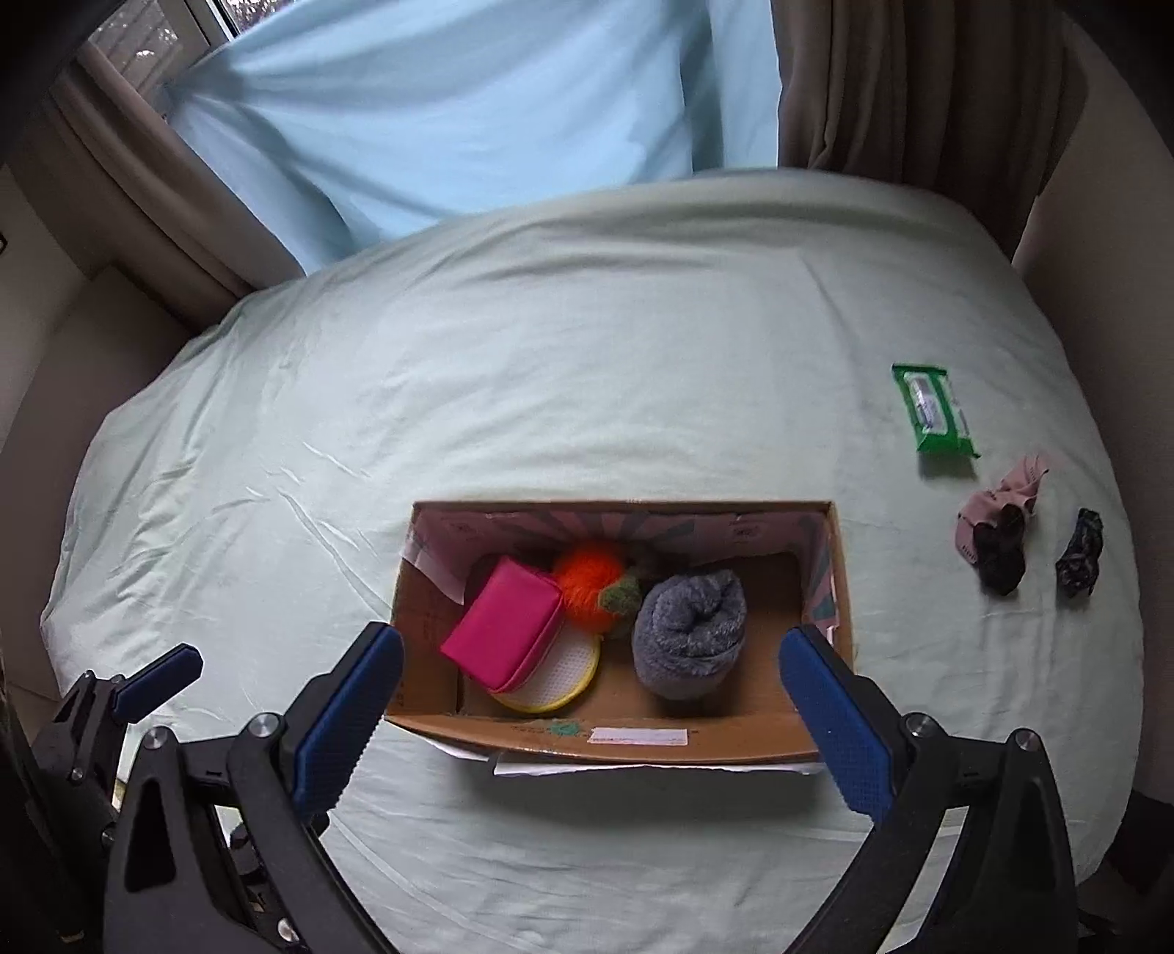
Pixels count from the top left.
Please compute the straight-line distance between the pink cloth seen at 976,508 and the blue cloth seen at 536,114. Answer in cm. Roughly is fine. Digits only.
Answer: 92
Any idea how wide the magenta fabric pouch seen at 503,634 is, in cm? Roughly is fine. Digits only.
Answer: 7
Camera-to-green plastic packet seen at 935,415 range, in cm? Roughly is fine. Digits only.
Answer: 33
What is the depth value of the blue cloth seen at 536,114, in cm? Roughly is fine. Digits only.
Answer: 61
